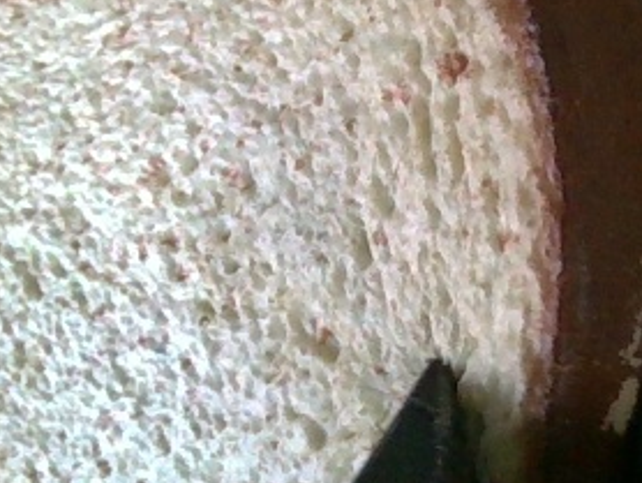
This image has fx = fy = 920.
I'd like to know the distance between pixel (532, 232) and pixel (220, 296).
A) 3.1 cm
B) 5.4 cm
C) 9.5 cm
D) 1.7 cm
B
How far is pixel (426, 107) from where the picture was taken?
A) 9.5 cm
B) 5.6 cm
A
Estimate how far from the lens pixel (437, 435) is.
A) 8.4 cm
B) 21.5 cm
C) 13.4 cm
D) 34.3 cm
A
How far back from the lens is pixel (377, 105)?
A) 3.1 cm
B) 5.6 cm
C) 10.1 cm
C
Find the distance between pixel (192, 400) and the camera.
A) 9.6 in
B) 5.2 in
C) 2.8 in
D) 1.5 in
B
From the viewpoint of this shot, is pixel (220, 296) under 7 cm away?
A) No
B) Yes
A
